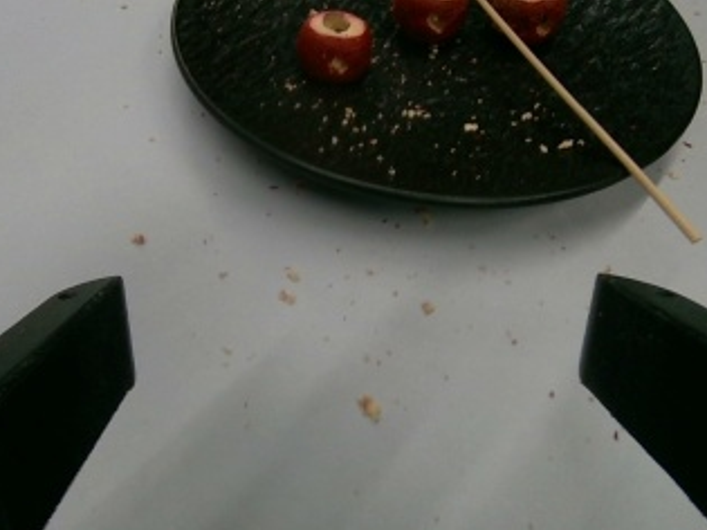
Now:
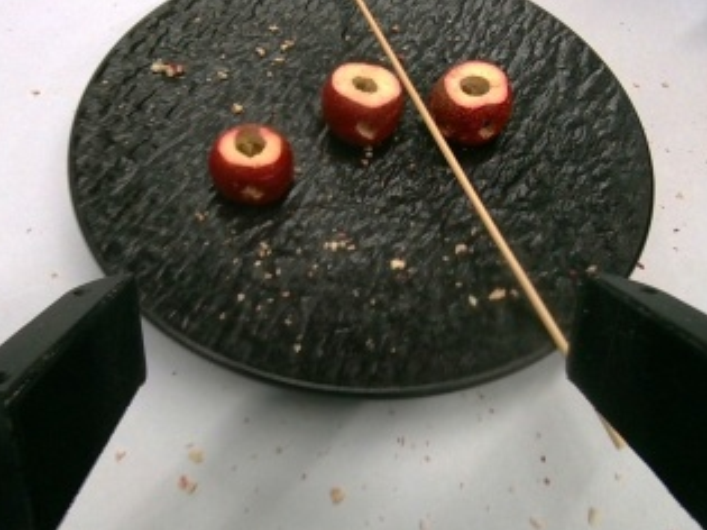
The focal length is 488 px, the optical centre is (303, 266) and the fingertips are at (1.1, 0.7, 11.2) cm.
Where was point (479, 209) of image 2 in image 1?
[548, 81]
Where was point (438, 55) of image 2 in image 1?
out of view
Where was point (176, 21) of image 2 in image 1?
out of view
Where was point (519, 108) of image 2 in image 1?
[569, 19]
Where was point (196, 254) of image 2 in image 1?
[289, 112]
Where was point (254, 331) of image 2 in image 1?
[350, 163]
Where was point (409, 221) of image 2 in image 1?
[477, 99]
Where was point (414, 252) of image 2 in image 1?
[484, 119]
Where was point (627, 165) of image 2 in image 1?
[674, 51]
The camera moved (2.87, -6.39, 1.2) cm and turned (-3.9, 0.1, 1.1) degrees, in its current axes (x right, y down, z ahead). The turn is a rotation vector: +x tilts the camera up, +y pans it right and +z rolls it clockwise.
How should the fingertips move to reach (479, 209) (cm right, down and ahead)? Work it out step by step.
Match in image 1: (548, 81)
Lens distortion: small
Corrected for the turn = (548, 81) rotated by (3.9, -0.1, -1.1) degrees = (550, 37)
Parallax in y = 37 - 209 = -172 px
Pixels from centre = 37 - 266 = -229 px
Depth = (focal length * move down - pixels from centre * move ahead) / parallax = (488 * (-6.39) - (-229) * 1.2) / (-172) = (-3118.32 - (-274.8)) / (-172) = -2843.52 / (-172) = 16.5 cm
Right of the camera = (x - centre x) * depth / focal length = (479 - 303) * 16.5 / 488 = 6.0 cm
Down from the camera = (y - centre y) * depth / focal length = (209 - 266) * 16.5 / 488 = -1.9 cm
From the fingertips = (right, down, depth) - fingertips = (6.0, -1.9, 16.5) - (1.1, 0.7, 11.2) = (4.9, -2.6, 5.3) cm
Between the fingers? no
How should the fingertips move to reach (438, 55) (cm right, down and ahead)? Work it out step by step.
Match in image 1: out of view, so can't triangulate
Estimated depth ≈ 21.4 cm
Right of the camera ≈ 6.0 cm
Down from the camera ≈ -9.4 cm
From the fingertips = (right, down, depth) - fingertips = (6.0, -9.4, 21.4) - (1.1, 0.7, 11.2) = (4.9, -10.1, 10.2) cm
Between the fingers? no
